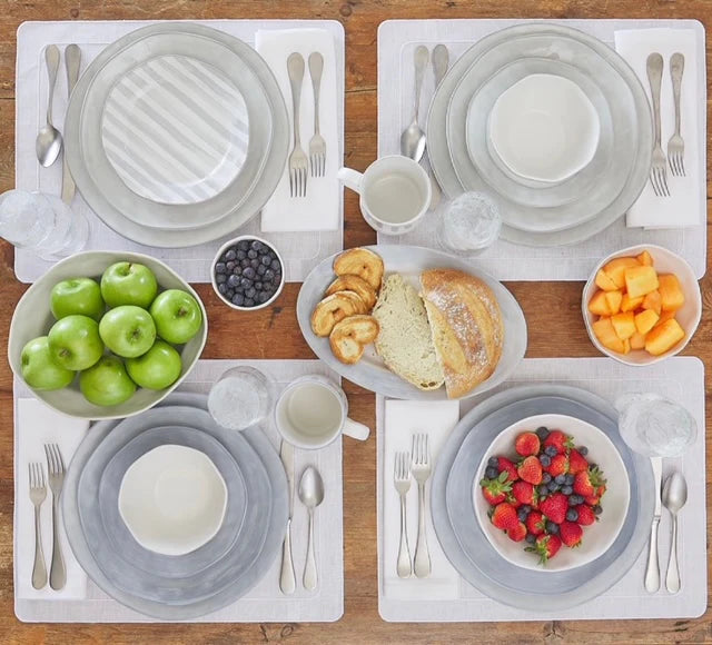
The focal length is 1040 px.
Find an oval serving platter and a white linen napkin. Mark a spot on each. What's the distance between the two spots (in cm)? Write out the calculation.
Oval serving platter: pixel (411, 271), depth ≈ 144.1 cm
White linen napkin: pixel (328, 127), depth ≈ 144.6 cm
Difference across the image ≈ 23.1 cm
Depth difference = 144.6 − 144.1 = 0.5 cm
Total distance = √(difference across the image² + depth difference²) = √(23.1² + 0.5²) = 23.1 cm
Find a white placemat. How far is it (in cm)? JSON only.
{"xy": [269, 585], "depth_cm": 144.5}
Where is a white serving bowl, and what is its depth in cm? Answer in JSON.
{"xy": [43, 318], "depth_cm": 137.4}
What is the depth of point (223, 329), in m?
1.46
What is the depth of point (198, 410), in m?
1.42
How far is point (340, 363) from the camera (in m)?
1.42
